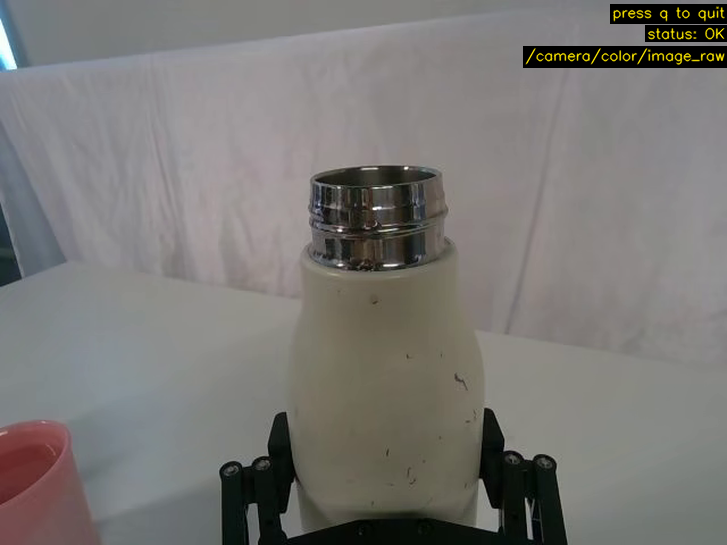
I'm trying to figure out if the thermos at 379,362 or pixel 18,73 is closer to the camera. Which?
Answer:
The thermos at 379,362
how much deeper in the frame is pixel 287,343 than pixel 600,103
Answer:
7.6 cm
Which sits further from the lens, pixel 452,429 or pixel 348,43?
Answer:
Pixel 348,43
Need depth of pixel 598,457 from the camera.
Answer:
31.2 cm
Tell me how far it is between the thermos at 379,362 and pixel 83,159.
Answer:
80.1 cm
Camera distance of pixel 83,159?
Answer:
73.4 cm
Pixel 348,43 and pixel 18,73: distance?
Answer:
60.7 cm
